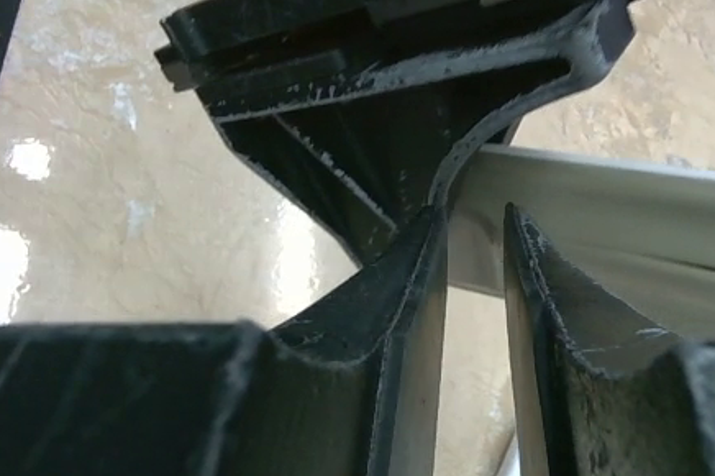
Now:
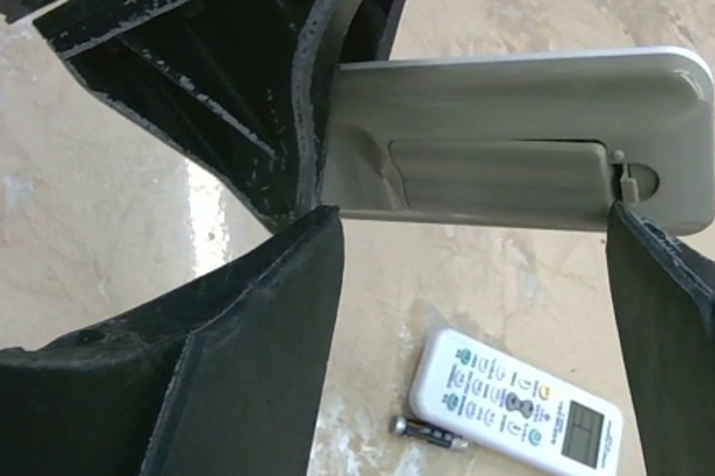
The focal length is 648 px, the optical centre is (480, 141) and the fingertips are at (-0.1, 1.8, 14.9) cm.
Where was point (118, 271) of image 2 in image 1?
[220, 308]
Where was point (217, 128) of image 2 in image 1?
[345, 198]
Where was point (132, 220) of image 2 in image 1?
[239, 258]
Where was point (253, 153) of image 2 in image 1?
[374, 223]
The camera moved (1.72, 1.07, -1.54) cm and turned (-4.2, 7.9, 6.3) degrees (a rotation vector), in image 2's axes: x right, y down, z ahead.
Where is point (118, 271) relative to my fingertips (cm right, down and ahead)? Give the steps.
Same point in image 1: (220, 308)
Lens distortion: small
Without the rotation = (220, 308) rotated by (4.2, -7.9, -6.3) degrees = (135, 301)
Disparity in y = 301 - 271 = 30 px
Pixels from centre = 301 - 141 = 160 px
Depth = (focal length · move down - pixels from centre · move ahead) / disparity = (648 · 1.07 - 160 · (-1.54)) / 30 = (693.36 - (-246.4)) / 30 = 939.76 / 30 = 31.3 cm
Right of the camera ≈ -17.7 cm
Down from the camera ≈ 6.4 cm
From the fingertips = (right, down, depth) - fingertips = (-17.7, 6.4, 31.3) - (-0.1, 1.8, 14.9) = (-17.6, 4.6, 16.4) cm
Between the fingers? no
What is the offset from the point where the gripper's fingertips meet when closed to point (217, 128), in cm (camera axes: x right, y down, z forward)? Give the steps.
Same point in image 1: (345, 198)
Lens distortion: small
Without the rotation = (345, 198) rotated by (4.2, -7.9, -6.3) degrees = (254, 172)
Disparity in y = 172 - 128 = 44 px
Pixels from centre = 172 - 141 = 31 px
Depth = (focal length · move down - pixels from centre · move ahead) / disparity = (648 · 1.07 - 31 · (-1.54)) / 44 = (693.36 - (-47.74)) / 44 = 741.1 / 44 = 16.8 cm
Right of the camera = (x - centre x) · depth / focal length = (217 - 480) · 16.8 / 648 = -6.8 cm
Down from the camera = (y - centre y) · depth / focal length = (128 - 141) · 16.8 / 648 = -0.3 cm
From the fingertips = (right, down, depth) - fingertips = (-6.8, -0.3, 16.8) - (-0.1, 1.8, 14.9) = (-6.7, -2.1, 1.9) cm
Between the fingers? no
